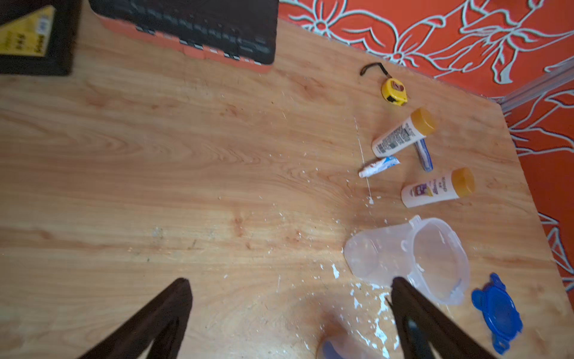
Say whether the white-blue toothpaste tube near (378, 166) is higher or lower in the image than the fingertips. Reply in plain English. In the image, the white-blue toothpaste tube near (378, 166) appears higher than the fingertips.
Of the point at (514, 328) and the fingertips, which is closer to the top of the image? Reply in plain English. The fingertips are nearer the top of the image than the point at (514, 328).
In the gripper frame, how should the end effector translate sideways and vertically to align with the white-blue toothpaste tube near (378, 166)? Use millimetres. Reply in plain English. Move the gripper 171 mm to the right and 75 mm down.
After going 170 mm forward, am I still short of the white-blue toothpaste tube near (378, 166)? Yes.
